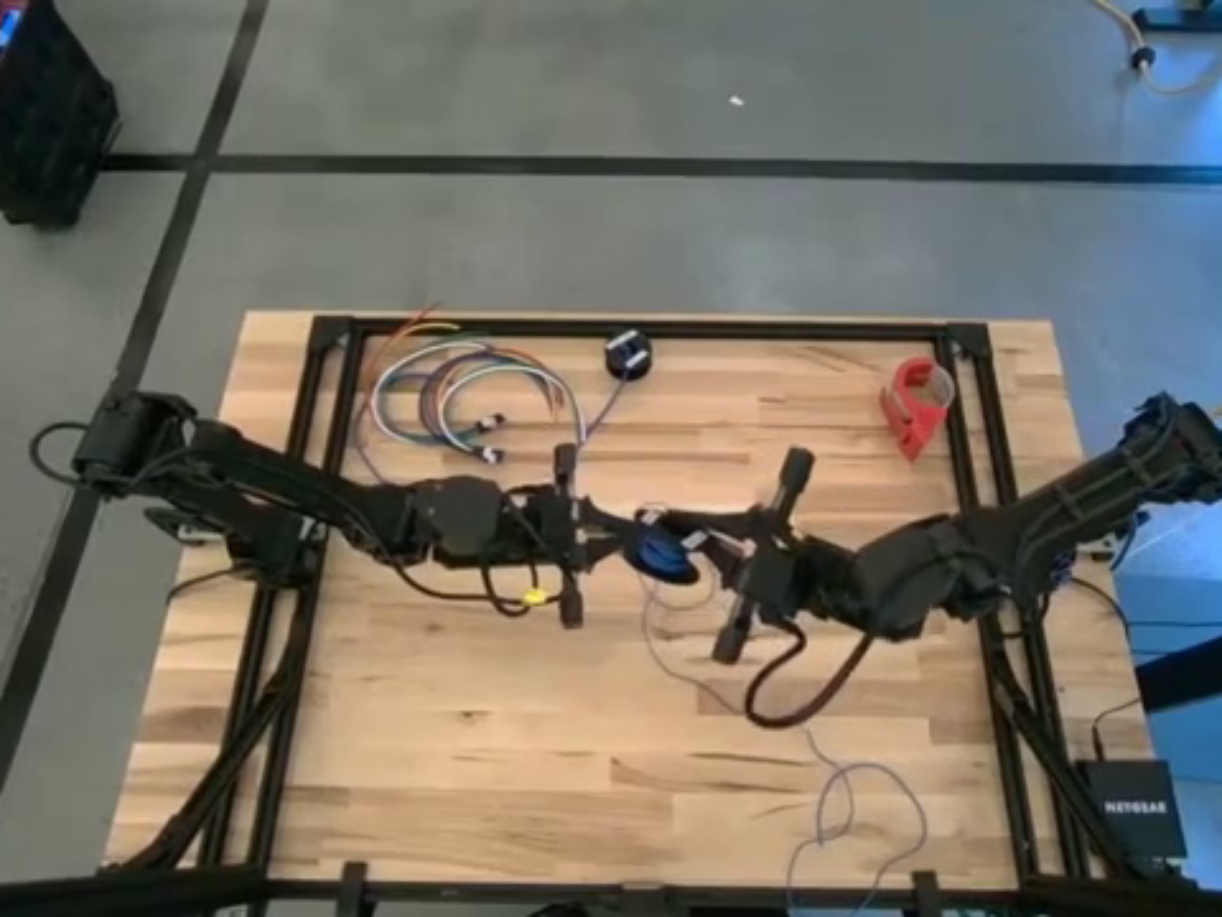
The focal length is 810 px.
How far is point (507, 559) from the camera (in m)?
0.80
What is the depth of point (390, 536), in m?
0.77
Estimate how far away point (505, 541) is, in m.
0.79
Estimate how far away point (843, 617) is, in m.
0.62
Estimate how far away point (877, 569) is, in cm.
54.6
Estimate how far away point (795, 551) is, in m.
0.57
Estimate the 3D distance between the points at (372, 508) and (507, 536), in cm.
13.0
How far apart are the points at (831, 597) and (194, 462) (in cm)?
53.4
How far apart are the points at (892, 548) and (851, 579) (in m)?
0.07
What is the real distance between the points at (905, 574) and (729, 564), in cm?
14.4
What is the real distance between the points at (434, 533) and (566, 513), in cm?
12.7
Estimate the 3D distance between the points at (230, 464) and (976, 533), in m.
0.62
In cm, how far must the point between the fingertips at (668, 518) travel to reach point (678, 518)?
1.2
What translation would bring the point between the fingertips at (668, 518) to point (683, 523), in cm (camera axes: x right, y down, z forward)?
1.2, 0.3, -1.1
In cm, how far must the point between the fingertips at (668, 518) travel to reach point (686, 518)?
1.8
